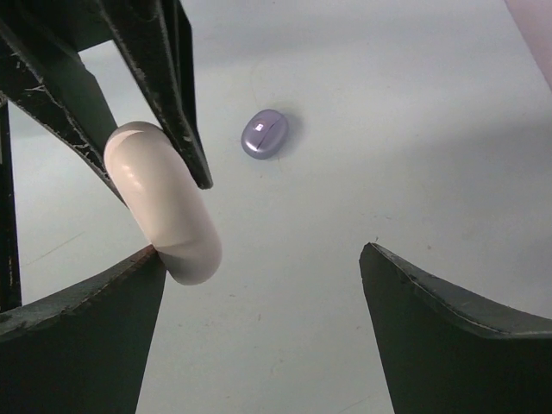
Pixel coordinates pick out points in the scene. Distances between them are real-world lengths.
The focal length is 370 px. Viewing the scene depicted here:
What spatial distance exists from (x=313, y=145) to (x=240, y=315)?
22.1 cm

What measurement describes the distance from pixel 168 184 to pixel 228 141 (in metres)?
0.340

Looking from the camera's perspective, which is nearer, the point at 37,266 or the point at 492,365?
the point at 492,365

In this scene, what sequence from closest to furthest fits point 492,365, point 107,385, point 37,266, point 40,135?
1. point 492,365
2. point 107,385
3. point 37,266
4. point 40,135

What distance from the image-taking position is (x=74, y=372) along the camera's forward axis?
7.7 centimetres

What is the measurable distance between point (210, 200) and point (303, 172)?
4.56 inches

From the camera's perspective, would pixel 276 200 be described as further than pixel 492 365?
Yes

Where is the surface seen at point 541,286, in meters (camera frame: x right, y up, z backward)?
(0.308, -0.093, -0.436)

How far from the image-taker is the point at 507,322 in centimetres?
7.3

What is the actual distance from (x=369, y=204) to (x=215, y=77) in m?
0.255

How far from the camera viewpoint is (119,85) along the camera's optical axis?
0.461 m

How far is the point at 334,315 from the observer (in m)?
0.406

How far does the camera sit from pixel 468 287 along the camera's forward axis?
428mm

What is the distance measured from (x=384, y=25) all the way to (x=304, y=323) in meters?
0.421

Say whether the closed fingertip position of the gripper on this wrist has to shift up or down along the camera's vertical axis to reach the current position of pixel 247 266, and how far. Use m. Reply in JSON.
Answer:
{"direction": "down", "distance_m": 0.049}

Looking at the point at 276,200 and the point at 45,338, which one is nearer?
the point at 45,338

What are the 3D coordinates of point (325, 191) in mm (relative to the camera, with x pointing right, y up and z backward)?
(59, 19, -447)

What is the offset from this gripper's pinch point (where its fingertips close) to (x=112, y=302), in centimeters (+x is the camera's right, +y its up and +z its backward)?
(-3.8, -0.7, 5.3)

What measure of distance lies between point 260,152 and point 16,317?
372mm

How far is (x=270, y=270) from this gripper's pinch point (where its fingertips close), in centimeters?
27.0

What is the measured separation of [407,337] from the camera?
0.339 feet

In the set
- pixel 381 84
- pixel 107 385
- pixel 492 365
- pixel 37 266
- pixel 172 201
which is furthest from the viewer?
pixel 381 84

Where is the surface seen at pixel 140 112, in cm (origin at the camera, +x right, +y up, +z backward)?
(-16.8, 11.7, -45.2)

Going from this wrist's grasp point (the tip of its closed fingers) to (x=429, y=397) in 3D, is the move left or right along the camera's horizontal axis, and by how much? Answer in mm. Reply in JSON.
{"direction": "right", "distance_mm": 42}

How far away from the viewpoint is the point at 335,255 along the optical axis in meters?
0.425

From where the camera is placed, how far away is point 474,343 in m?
0.071

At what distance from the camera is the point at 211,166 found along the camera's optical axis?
444mm
